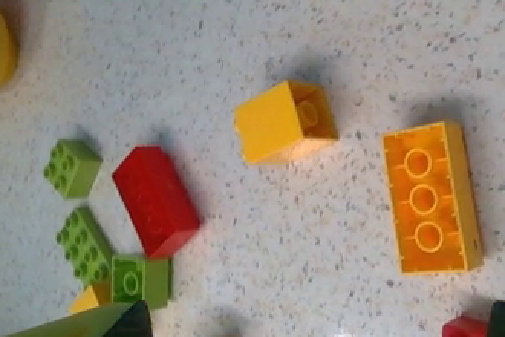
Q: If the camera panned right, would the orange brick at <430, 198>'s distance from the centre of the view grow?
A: no
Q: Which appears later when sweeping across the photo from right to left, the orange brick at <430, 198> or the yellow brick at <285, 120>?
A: the yellow brick
